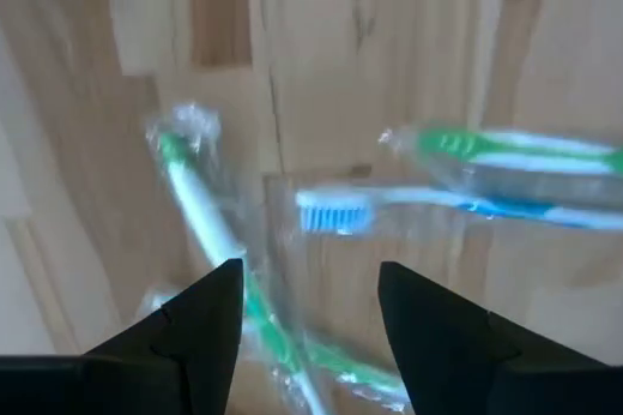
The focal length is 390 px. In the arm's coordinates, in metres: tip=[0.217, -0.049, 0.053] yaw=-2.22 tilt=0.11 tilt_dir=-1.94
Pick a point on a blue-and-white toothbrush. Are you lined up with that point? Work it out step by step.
Blue-and-white toothbrush: at (338, 208)
Spot straight below the gripper: (290, 225)
Gap right in the picture: about 0.019 m
Gap up in the picture: about 0.007 m
Picture right, in the arm's axes = (cos(yaw), sin(yaw)) = (cos(-2.22), sin(-2.22)) = (-0.605, -0.797)
Picture up, in the arm's axes = (-sin(yaw), cos(yaw)) = (0.797, -0.605)
Move = gap right * picture right + gap up * picture up = 0.019 * (-0.605, -0.797) + 0.007 * (0.797, -0.605) = (-0.006, -0.019) m
Goal = tip + move = (0.217, -0.049) + (-0.006, -0.019) = (0.211, -0.068) m
Distance to move = sqrt((-0.006)^2 + (-0.019)^2) = 0.01992 m
Lined up (within 0.02 m)? 0.01992 < 0.02, so yes
